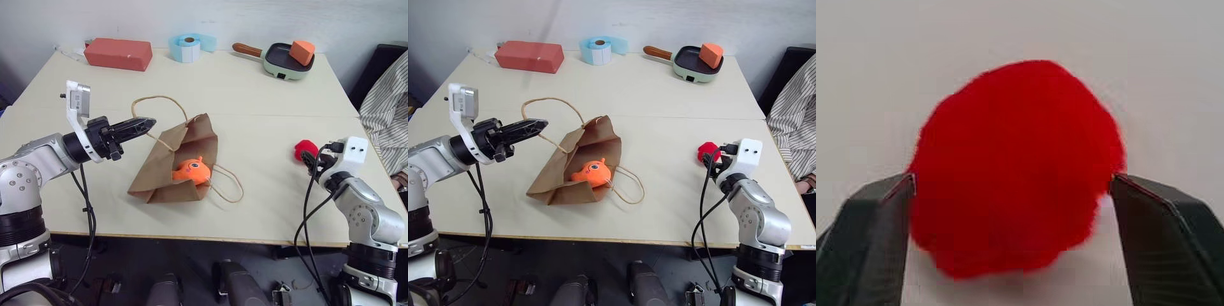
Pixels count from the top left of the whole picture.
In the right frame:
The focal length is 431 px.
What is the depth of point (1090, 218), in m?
0.107
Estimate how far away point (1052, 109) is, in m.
0.114
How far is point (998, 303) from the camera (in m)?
0.106
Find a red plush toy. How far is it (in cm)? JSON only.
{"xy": [1015, 164], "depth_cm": 10.5}
